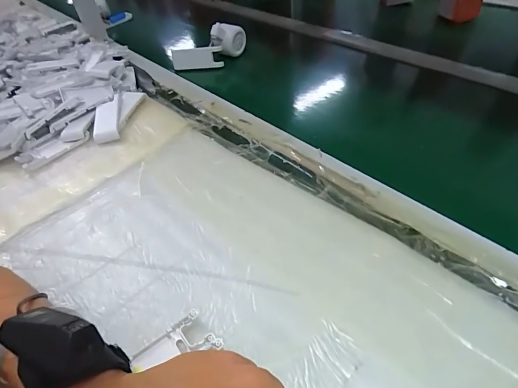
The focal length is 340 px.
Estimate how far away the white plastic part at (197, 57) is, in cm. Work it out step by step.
Edge pixels: (172, 65), (223, 61)
Actual span ≈ 10.4 cm
Apparent span = √((223 − 172)² + (65 − 61)²) = 51 px
Depth = focal length × actual span ÷ apparent span = 340 × 10.4 ÷ 51 = 69.3 cm
